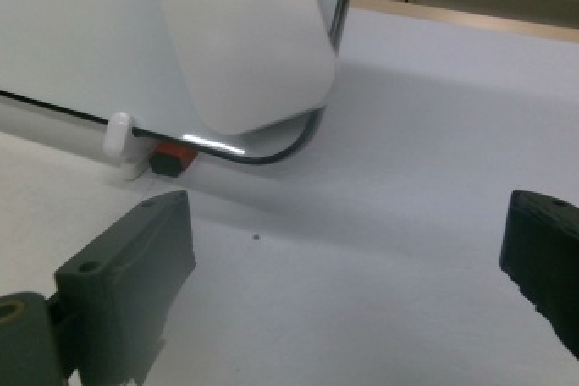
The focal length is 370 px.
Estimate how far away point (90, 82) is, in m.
0.191
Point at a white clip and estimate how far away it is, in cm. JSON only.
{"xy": [129, 149], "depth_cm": 18.4}
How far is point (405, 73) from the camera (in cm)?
28.9
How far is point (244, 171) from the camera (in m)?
0.204
